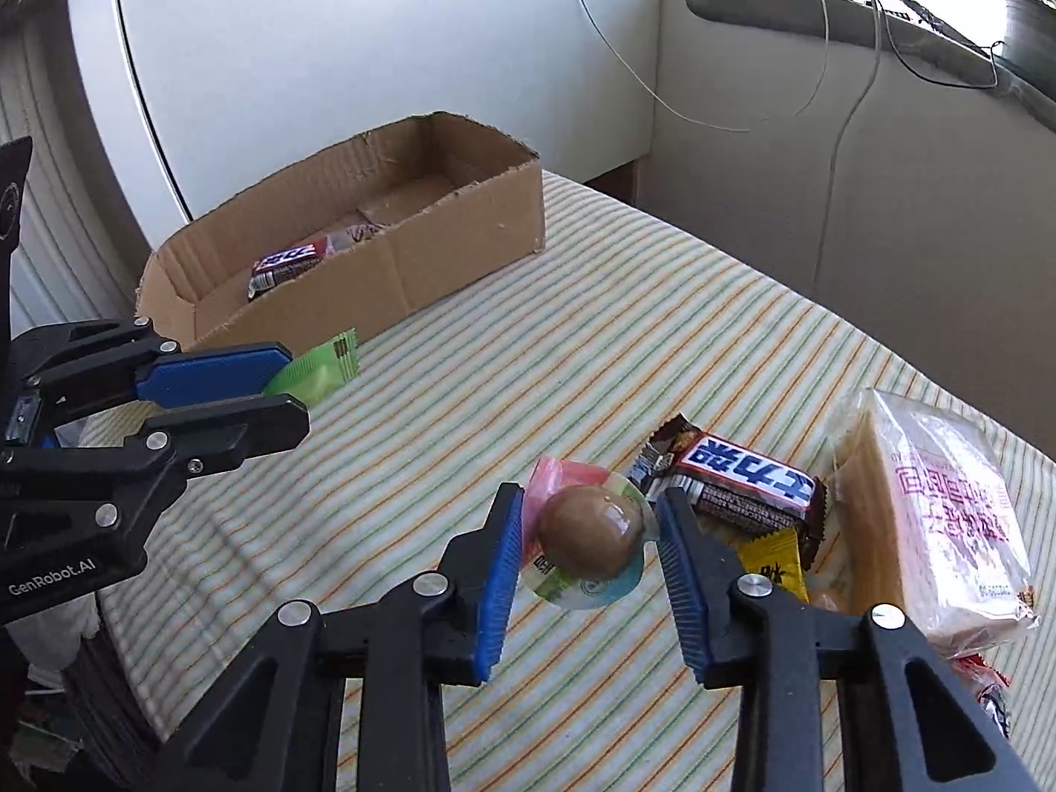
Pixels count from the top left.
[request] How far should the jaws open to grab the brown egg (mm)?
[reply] ~26 millimeters
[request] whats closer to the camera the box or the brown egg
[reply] the brown egg
